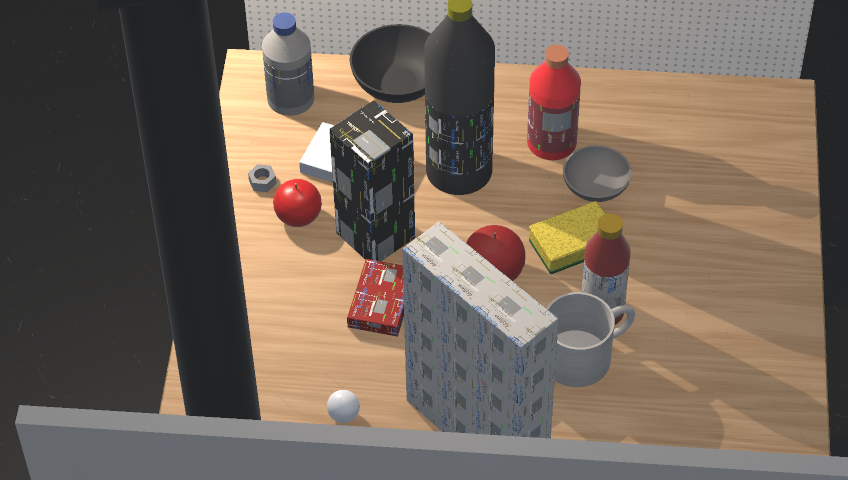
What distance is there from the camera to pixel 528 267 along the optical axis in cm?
276.4

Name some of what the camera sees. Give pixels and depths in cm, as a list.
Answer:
- sponge (565,236): 275.6 cm
- nut (262,173): 285.8 cm

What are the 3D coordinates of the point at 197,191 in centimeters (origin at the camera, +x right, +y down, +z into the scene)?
(-21.8, -4.7, 208.6)

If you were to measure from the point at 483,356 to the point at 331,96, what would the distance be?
66.5cm

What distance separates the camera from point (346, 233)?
2776 mm

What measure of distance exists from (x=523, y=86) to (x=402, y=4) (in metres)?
0.32

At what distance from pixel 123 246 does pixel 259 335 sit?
1153 mm

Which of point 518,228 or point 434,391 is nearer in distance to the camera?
point 434,391

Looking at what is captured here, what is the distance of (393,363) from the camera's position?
2.67m

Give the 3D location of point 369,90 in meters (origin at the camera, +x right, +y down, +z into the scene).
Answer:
(-0.073, -0.200, 2.898)

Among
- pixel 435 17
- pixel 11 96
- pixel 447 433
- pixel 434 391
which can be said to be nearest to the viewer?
pixel 447 433

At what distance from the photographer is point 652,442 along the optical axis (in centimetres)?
259.8

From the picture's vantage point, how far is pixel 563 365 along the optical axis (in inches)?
103.15

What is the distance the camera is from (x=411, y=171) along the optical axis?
2.69 metres

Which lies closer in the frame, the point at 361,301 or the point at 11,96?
the point at 361,301

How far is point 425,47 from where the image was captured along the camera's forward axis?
268.2 cm

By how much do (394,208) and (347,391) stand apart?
0.829ft

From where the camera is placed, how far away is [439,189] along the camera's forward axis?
9.331 feet
